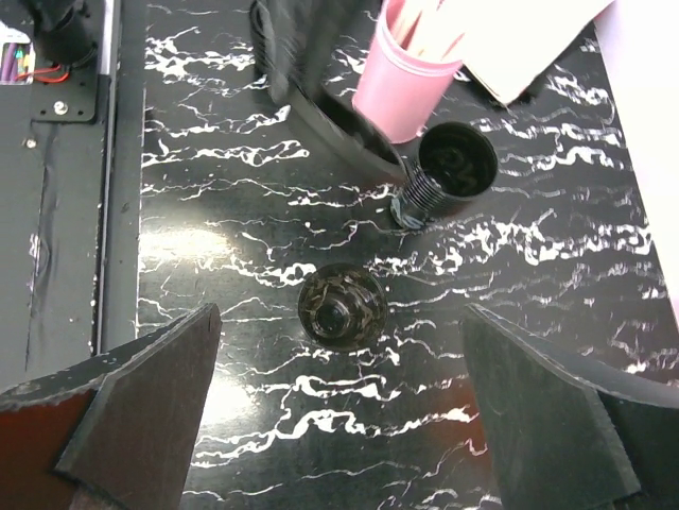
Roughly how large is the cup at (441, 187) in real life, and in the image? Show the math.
Physical size ≈ 12.8 cm
Opposite edges: (419, 228), (475, 128)
Apparent size = √((475 − 419)² + (228 − 128)²) = 115 px
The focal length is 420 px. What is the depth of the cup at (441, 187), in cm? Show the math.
Depth = focal length × physical size ÷ apparent size = 420 × 12.8 ÷ 115 = 46.7 cm
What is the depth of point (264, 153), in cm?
53.1
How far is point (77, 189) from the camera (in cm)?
47.7
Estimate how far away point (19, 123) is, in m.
0.481
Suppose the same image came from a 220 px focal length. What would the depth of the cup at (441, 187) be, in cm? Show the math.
Depth = focal length × physical size ÷ apparent size = 220 × 12.8 ÷ 115 = 24.5 cm
